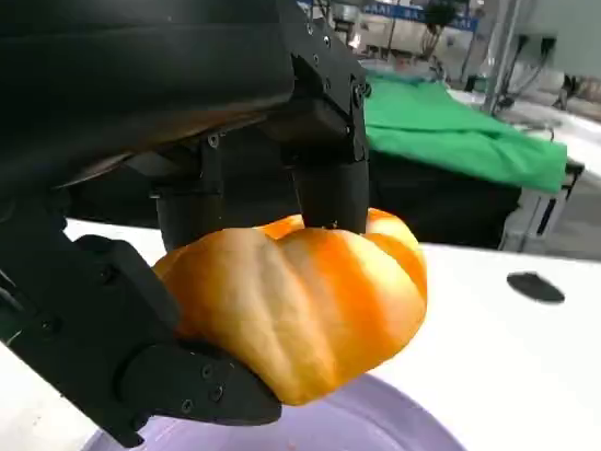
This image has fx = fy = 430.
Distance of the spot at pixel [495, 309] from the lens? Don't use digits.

Forty-one centimetres.

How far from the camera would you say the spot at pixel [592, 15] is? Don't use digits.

Ninety centimetres.

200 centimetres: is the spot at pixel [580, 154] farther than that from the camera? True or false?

False.

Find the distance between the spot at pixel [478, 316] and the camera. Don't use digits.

Thirty-nine centimetres.

